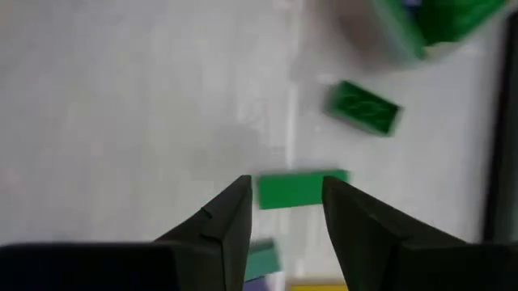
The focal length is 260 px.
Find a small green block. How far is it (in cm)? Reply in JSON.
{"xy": [263, 265], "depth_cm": 24.9}
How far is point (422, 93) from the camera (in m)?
0.279
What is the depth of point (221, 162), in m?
0.258
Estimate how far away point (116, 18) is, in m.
0.246
